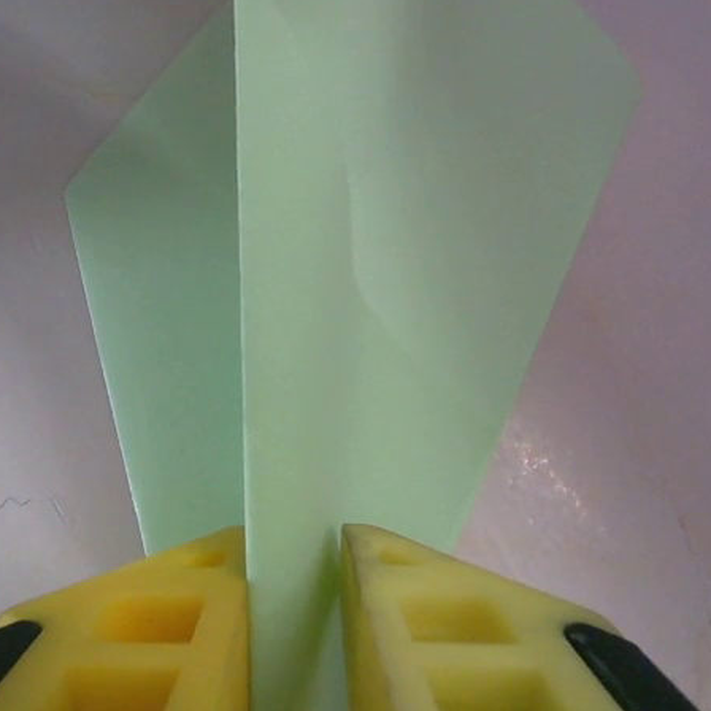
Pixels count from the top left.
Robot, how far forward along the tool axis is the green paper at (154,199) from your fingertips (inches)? About 2.1 inches, forward only.
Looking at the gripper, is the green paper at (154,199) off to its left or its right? Left, as far as I can tell.
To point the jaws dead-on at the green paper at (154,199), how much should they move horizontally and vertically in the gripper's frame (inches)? You'd move 1.2 inches to the left and 1.6 inches up.
